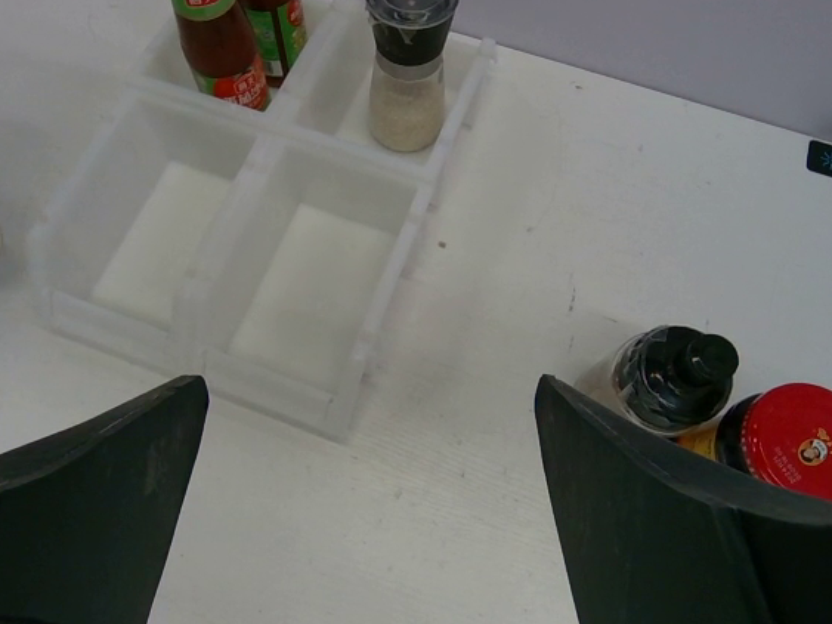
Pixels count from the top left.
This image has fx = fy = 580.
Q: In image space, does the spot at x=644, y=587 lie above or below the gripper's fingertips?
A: below
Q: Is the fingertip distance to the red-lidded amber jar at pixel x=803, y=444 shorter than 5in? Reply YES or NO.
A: NO
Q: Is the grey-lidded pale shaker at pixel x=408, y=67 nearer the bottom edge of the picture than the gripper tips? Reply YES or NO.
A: NO
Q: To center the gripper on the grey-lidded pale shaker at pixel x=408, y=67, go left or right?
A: right
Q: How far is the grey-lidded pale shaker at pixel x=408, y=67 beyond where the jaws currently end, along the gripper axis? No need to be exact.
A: 32cm
